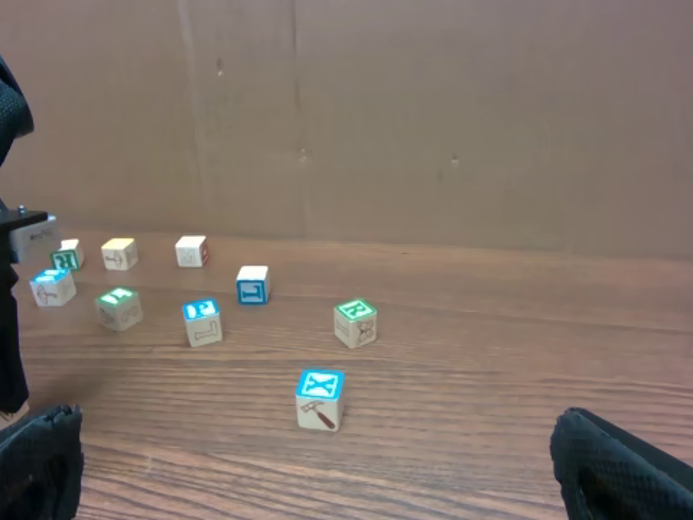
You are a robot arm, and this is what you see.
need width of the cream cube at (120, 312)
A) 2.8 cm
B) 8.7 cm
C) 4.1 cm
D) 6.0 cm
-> C
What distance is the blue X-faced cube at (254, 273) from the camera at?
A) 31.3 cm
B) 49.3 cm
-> B
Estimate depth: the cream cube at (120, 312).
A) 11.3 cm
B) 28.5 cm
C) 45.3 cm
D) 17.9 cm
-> C
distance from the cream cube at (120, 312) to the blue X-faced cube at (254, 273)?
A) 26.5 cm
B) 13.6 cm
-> B
